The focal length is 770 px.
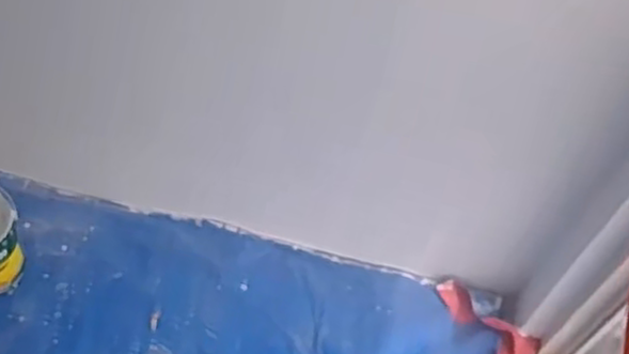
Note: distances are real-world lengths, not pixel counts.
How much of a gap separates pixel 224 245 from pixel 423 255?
0.431 m

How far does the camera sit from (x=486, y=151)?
1.653m

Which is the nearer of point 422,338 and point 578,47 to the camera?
point 578,47

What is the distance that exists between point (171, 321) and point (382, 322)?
0.452 m

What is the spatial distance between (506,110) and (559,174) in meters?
0.157

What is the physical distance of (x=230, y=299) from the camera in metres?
1.671

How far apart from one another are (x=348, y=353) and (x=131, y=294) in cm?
47.9

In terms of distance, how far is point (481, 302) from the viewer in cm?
170.7

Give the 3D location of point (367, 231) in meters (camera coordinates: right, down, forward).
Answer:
(0.114, 0.124, 1.784)

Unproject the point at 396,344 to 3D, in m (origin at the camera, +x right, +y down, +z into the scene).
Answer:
(0.166, 0.352, 1.663)

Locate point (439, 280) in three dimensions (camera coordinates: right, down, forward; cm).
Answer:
(25.9, 22.3, 171.7)

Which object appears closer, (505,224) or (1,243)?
(1,243)

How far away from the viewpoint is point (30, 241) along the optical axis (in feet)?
5.529

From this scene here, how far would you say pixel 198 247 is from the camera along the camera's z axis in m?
1.716

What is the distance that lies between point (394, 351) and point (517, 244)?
1.074ft

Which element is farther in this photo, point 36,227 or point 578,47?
point 36,227

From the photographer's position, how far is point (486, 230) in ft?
5.504

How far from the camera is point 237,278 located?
1.696 m

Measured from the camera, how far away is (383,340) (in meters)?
1.669

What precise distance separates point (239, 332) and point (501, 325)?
1.741 feet

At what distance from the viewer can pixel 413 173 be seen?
5.674ft
